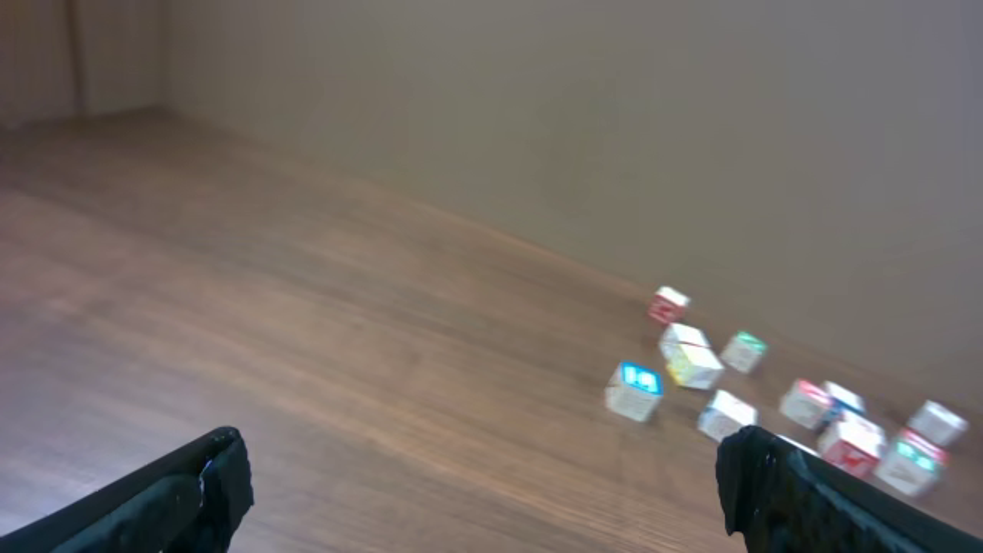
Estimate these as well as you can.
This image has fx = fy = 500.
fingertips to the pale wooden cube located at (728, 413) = 36 cm
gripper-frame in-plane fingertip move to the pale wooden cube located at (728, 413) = right by 19 cm; down by 20 cm
